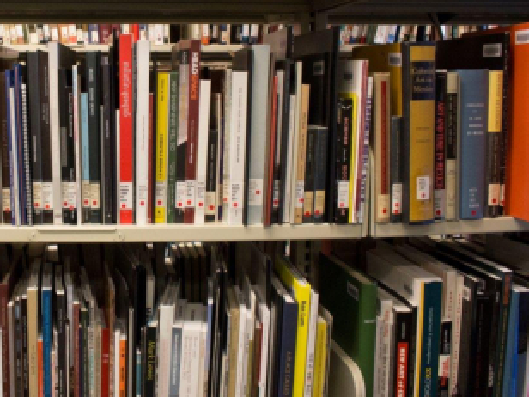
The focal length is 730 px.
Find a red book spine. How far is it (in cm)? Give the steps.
Position in the image: (126, 129)
Opposite edges: (124, 222), (126, 35)
Apparent span = √((126 − 124)² + (222 − 35)²) = 187 px
Actual span ≈ 26.4 cm
Depth = focal length × actual span ÷ apparent span = 730 × 26.4 ÷ 187 = 103.1 cm
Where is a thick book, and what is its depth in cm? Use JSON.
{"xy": [352, 318], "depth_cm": 113.2}
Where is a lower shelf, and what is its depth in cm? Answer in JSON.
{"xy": [64, 234], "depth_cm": 103.8}
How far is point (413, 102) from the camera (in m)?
1.05
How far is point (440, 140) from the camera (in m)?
1.07
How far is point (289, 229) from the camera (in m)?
1.06
